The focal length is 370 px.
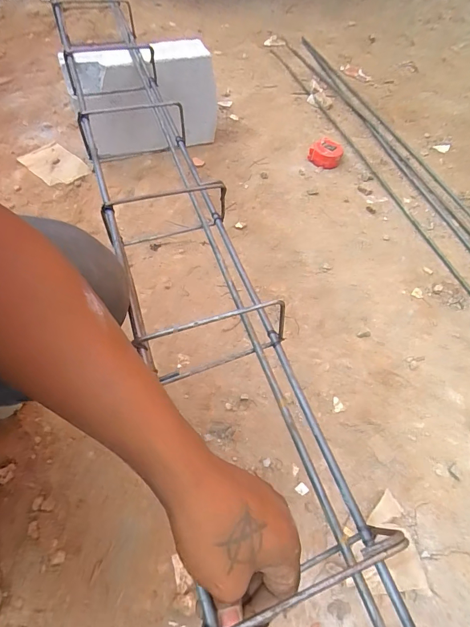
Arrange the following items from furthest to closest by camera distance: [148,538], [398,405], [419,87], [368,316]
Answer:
1. [419,87]
2. [368,316]
3. [398,405]
4. [148,538]

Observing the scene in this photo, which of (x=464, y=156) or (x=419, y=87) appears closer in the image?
(x=464, y=156)

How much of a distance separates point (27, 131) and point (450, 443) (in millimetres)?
1160

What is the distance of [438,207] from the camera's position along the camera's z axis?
83.2cm

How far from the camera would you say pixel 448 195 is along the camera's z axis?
85.8 centimetres

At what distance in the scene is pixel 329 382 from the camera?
0.584 metres

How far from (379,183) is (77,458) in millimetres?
838

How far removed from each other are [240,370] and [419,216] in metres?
0.549

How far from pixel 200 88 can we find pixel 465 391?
2.601ft

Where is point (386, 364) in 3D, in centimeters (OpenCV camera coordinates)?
(25.0, 8.4, 60.6)

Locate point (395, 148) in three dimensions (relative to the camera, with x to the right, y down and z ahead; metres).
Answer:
(0.415, -0.427, 0.948)

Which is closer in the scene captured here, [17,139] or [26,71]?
[17,139]

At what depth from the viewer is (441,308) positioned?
2.226 feet

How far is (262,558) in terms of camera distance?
0.209 m

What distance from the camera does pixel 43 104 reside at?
102.9cm

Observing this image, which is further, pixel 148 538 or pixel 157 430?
pixel 148 538

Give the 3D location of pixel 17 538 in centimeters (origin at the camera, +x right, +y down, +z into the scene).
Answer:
(-26.6, 27.5, 44.9)

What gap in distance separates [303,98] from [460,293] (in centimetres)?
75.7

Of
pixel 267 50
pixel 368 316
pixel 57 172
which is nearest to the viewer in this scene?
pixel 368 316

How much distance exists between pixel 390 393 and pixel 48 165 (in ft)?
2.924

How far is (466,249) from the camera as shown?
0.760 m

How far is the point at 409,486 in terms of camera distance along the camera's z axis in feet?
1.672

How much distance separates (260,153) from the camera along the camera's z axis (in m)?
0.924
